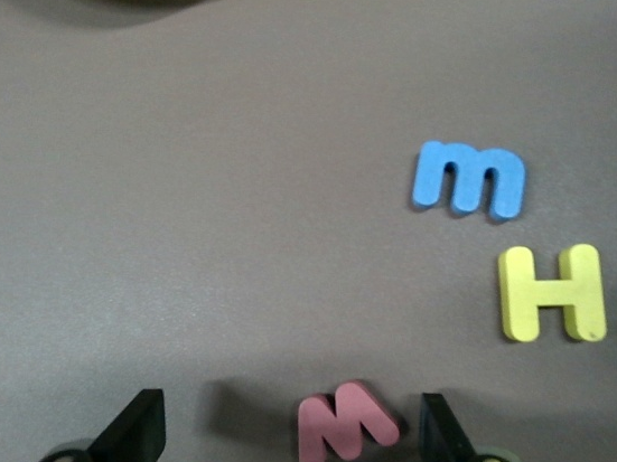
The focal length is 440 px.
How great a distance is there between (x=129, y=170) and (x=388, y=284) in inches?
4.59

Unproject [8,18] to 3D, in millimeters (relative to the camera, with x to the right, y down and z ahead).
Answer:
(-141, -100, 211)

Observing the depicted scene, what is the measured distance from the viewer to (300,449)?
14.5 cm

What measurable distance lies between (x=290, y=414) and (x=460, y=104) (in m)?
0.131

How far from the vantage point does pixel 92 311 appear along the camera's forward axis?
17.6cm

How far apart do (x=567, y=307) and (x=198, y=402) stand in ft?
0.443

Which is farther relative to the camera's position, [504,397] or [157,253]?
[157,253]

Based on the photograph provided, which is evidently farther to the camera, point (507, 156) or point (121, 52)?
point (121, 52)

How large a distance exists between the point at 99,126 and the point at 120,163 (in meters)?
0.021

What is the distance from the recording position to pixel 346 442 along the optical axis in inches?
5.59

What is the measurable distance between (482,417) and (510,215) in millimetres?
70

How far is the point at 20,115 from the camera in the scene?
0.656 feet

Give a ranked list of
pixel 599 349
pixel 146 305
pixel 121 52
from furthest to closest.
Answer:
1. pixel 121 52
2. pixel 146 305
3. pixel 599 349

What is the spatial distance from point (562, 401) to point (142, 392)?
14.0 cm

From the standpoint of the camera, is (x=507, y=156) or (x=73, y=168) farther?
(x=73, y=168)

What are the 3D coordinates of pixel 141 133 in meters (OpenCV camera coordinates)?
(-0.070, -0.041, 0.186)

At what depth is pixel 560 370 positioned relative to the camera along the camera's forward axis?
140 millimetres

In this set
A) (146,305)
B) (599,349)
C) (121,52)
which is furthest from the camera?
(121,52)

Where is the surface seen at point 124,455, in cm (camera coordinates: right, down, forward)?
(-5.1, 6.3, 11.9)

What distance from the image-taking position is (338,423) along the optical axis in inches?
5.64

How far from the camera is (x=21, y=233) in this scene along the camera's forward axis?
0.619 ft

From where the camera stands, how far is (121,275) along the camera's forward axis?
0.176 metres

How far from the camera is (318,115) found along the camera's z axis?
0.173 meters
